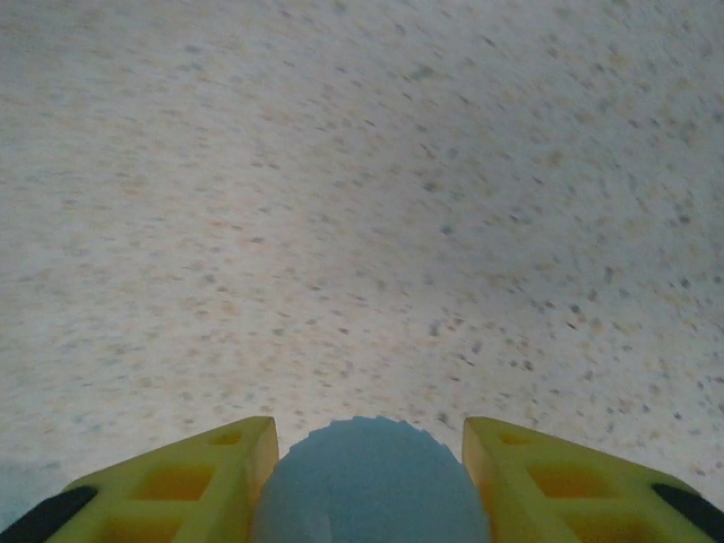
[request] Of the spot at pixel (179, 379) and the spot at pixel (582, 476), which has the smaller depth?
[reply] spot at pixel (582, 476)
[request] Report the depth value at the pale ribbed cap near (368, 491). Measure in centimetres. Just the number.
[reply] 7.1
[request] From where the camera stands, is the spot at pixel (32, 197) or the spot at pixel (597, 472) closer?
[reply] spot at pixel (597, 472)
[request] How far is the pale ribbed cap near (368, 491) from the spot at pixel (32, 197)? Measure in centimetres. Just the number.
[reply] 24.3
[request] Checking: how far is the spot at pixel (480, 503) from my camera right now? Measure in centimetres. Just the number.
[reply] 7.5
